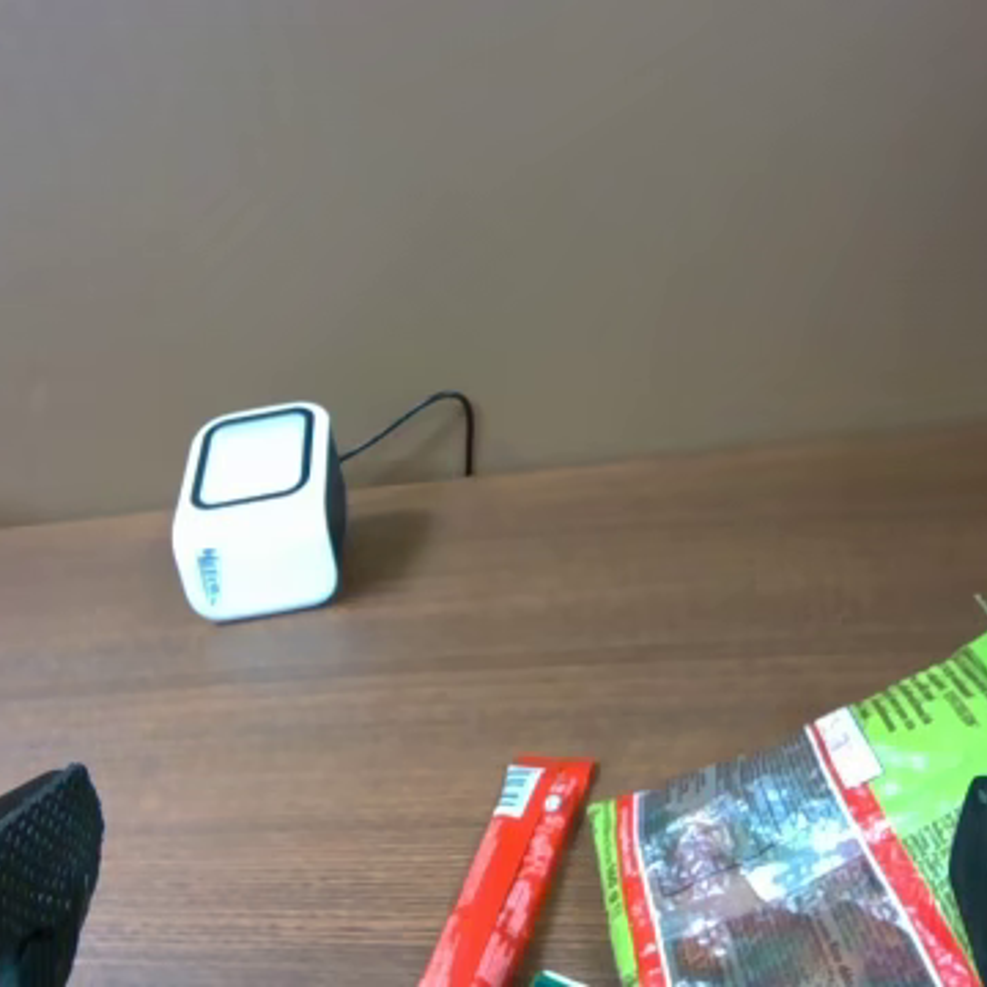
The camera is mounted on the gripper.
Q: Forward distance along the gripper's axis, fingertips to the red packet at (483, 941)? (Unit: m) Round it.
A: 0.13
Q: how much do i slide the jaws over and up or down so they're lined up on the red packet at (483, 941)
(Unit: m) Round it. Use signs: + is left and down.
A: (0.01, 0.19)
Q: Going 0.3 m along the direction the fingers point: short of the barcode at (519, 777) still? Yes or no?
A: no
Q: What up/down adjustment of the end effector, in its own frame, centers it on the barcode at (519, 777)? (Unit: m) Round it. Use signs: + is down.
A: 0.18
